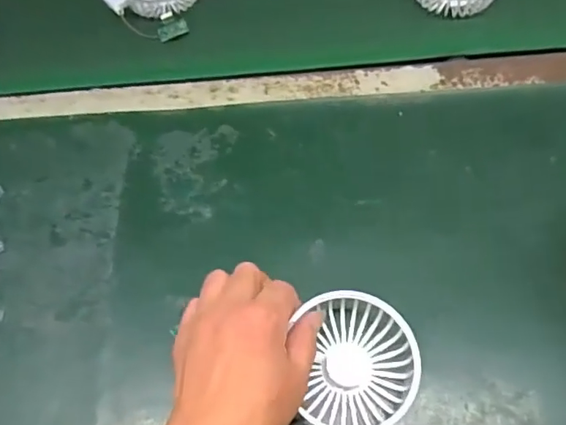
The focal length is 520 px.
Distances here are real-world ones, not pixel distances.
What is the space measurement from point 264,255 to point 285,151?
100 mm

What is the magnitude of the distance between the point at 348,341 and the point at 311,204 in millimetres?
117

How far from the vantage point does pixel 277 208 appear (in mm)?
429

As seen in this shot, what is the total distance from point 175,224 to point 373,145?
0.597 feet

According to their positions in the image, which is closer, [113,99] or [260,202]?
[260,202]

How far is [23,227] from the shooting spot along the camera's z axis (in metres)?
0.424

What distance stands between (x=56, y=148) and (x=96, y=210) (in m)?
0.077

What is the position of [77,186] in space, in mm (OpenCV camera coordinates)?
(-176, -22, 444)

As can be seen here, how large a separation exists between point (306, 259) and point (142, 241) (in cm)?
13.1

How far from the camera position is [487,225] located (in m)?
0.420

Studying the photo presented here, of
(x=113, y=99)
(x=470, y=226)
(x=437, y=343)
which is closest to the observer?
(x=437, y=343)

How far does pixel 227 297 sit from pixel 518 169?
0.888ft

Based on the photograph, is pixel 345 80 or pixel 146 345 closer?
pixel 146 345

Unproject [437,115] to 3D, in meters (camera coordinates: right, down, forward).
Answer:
(0.136, -0.085, 0.462)

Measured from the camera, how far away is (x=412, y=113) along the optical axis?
0.466 meters

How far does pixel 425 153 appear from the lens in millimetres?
449

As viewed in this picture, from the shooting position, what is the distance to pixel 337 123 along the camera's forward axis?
0.466 meters

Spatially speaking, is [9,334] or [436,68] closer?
[9,334]

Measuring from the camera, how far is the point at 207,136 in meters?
0.458

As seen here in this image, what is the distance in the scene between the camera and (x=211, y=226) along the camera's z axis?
422 mm

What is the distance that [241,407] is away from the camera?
283 mm

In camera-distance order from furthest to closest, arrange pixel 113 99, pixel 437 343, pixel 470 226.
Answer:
1. pixel 113 99
2. pixel 470 226
3. pixel 437 343

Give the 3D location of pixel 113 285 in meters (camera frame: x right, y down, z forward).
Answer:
(-0.132, 0.057, 0.405)
